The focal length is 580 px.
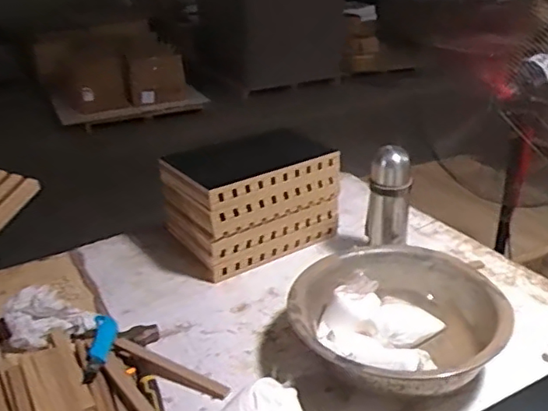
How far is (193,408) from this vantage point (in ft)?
3.026

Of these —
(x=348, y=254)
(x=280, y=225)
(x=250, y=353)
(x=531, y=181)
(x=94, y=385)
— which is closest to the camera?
(x=94, y=385)

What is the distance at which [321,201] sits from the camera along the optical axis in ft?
4.256

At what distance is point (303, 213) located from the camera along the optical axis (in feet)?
4.206

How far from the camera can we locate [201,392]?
938mm

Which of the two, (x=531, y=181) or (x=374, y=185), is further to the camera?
(x=531, y=181)

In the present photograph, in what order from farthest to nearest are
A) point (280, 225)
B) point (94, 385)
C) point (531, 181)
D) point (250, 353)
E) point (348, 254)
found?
point (531, 181) > point (280, 225) > point (348, 254) > point (250, 353) > point (94, 385)

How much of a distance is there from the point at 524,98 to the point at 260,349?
1.088 m

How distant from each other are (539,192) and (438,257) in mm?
968

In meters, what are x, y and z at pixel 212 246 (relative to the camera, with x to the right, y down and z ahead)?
(-0.121, 0.081, 1.160)

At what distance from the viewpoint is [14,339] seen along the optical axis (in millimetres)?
1031

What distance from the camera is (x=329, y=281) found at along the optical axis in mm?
1060

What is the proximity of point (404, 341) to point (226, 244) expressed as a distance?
0.404 m

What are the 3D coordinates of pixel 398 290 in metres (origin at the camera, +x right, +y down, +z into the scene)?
(0.233, 0.160, 1.082)

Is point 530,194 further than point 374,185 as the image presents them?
Yes

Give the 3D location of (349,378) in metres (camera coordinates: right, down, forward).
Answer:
(0.112, 0.259, 0.865)

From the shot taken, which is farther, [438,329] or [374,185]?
[374,185]

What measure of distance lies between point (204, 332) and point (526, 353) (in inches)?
22.49

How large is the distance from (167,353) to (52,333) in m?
0.208

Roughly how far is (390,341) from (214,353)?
1.007 ft

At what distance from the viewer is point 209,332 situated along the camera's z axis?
42.44 inches

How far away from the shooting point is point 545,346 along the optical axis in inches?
39.25

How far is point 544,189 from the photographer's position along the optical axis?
1837 millimetres
